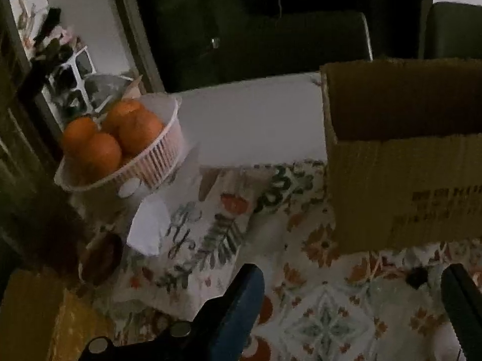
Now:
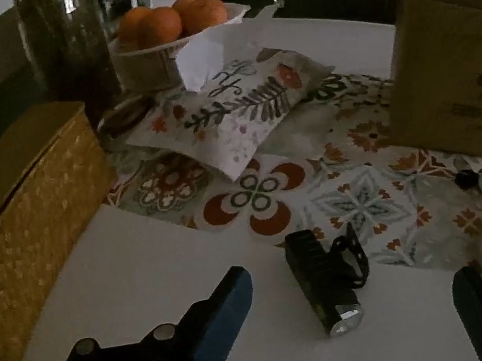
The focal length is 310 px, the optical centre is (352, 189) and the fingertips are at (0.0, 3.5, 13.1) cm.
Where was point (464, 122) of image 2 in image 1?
[408, 225]
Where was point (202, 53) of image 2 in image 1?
[150, 217]
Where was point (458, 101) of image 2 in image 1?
[397, 214]
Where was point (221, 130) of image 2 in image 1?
[190, 295]
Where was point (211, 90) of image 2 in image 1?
[168, 249]
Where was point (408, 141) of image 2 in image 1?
[357, 249]
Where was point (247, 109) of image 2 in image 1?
[205, 260]
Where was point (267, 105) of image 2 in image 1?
[221, 247]
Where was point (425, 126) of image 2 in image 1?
[369, 237]
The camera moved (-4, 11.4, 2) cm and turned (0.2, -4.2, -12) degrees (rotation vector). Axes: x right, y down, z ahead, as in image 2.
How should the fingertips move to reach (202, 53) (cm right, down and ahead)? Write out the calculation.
Match in image 1: (150, 217)
Lens distortion: too large to triangulate
Depth: about 23.5 cm
Right of the camera: about -13.4 cm
Down from the camera: about -12.1 cm
Offset = (right, down, depth) - fingertips = (-13.4, -12.1, 23.5) - (0.0, 3.5, 13.1) = (-13.4, -15.6, 10.4) cm
Between the fingers? no
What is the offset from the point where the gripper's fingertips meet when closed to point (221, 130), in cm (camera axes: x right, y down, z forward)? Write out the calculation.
Match in image 1: (190, 295)
Lens distortion: too large to triangulate
Depth: about 23.6 cm
Right of the camera: about -10.8 cm
Down from the camera: about -4.8 cm
Offset = (right, down, depth) - fingertips = (-10.8, -4.8, 23.6) - (0.0, 3.5, 13.1) = (-10.8, -8.3, 10.5) cm
Between the fingers? no
